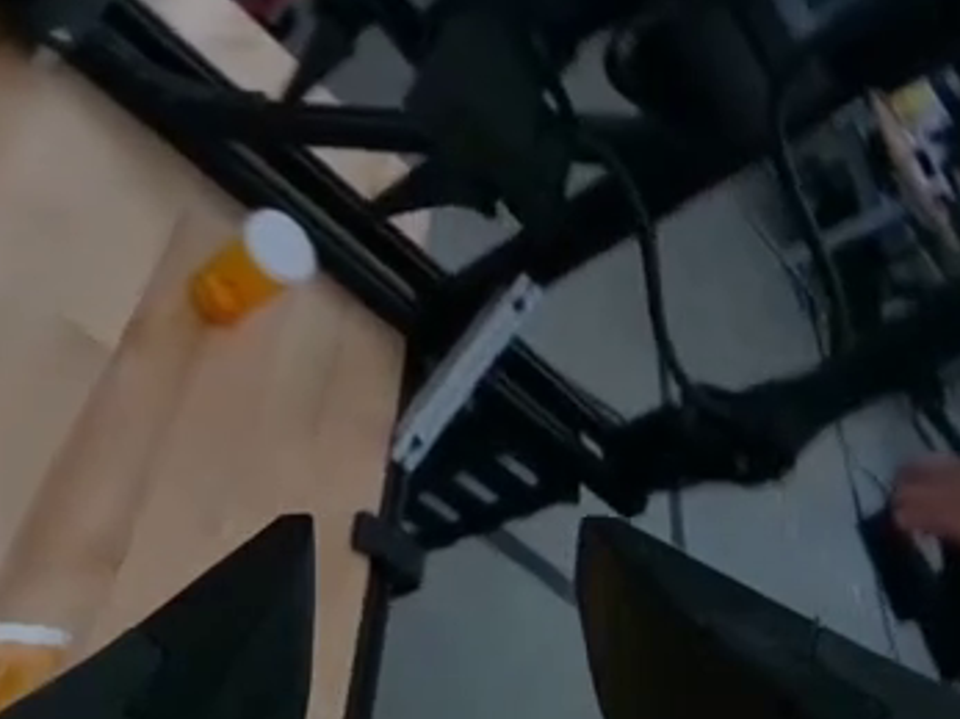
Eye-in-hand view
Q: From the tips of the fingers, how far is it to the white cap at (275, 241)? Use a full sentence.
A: The distance from the fingertips to the white cap at (275, 241) is 17 in.
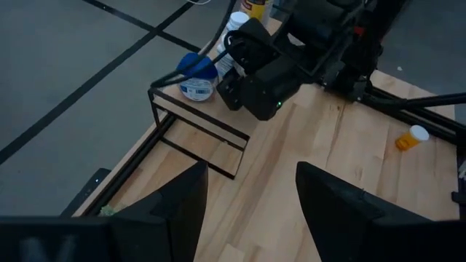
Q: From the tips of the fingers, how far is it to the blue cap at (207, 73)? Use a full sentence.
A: The distance from the fingertips to the blue cap at (207, 73) is 12 in.
